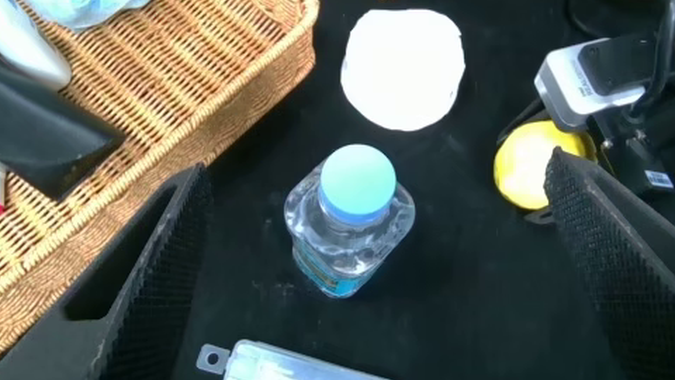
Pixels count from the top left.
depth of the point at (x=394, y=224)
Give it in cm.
The camera is 21.6 centimeters from the point at (x=394, y=224).
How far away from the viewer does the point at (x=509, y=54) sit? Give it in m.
Its depth is about 0.410 meters.
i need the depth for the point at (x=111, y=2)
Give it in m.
I'd estimate 0.327 meters.
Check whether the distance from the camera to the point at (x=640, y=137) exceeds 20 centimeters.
Yes
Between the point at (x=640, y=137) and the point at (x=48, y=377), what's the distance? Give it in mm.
Just about 322 millimeters.
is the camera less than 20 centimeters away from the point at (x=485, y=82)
No
